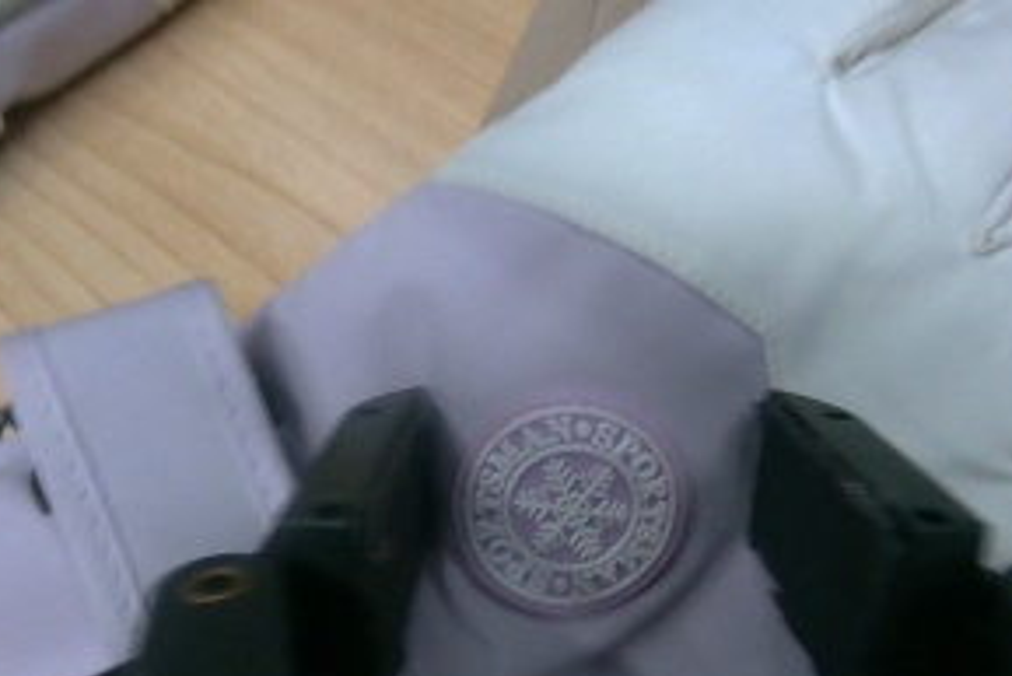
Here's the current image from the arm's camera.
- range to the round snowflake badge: 0.089 m
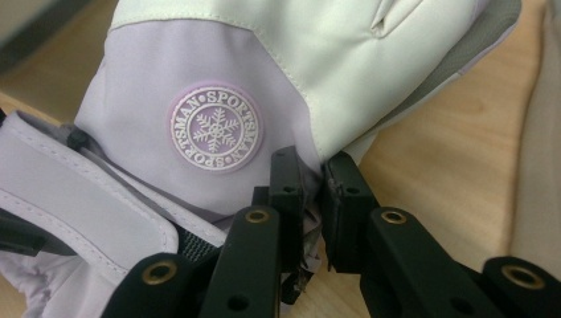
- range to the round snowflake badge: 0.090 m
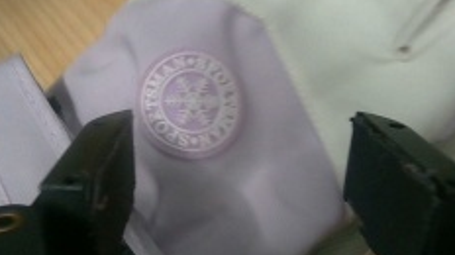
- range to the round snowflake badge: 0.115 m
